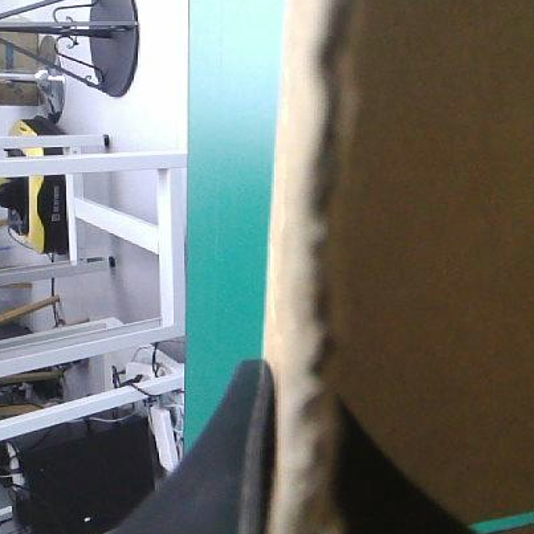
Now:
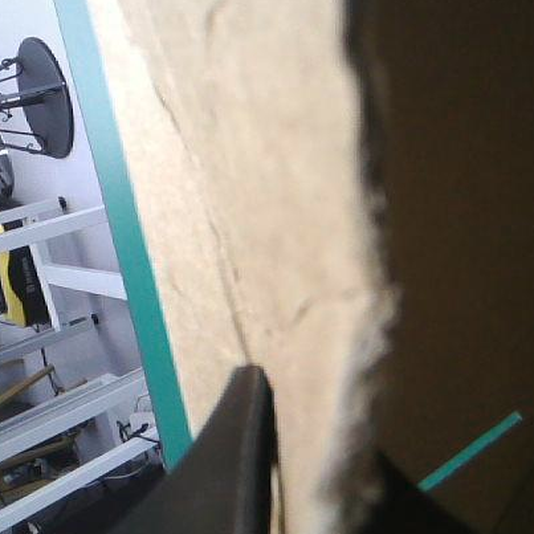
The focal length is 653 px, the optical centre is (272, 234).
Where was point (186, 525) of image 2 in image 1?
on the gripper
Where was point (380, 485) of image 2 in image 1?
on the gripper
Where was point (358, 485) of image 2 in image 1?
on the gripper
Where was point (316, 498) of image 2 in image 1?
on the gripper
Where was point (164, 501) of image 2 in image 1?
on the gripper
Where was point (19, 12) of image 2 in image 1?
out of view
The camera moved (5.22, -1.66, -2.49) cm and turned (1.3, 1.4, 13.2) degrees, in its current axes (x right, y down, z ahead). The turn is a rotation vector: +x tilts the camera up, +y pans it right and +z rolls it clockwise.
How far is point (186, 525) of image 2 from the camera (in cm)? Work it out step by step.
In image 1: it moves with the camera, so can't triangulate
Depth by eye ≈ 6.9 cm
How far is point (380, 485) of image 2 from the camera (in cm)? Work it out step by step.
In image 1: it moves with the camera, so can't triangulate
Depth by eye ≈ 7.7 cm
